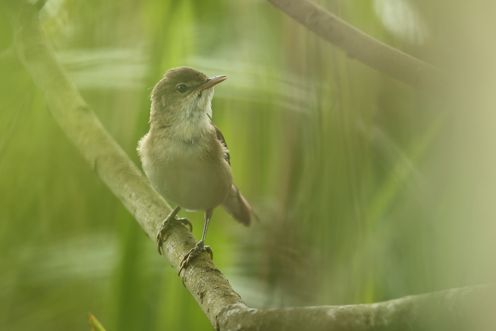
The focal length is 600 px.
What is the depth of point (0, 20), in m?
0.305
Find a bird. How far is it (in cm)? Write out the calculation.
Pixel: (190, 154)
Opposite edges: (173, 68), (211, 257)
Size in the image = √((211 - 173)² + (257 - 68)²) = 193 px
Actual size ≈ 8.7 cm
Distance = focal length · actual size / size in the image = 600 · 8.7 / 193 = 27.0 cm
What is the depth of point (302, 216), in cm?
29.9
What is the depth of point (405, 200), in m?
0.271
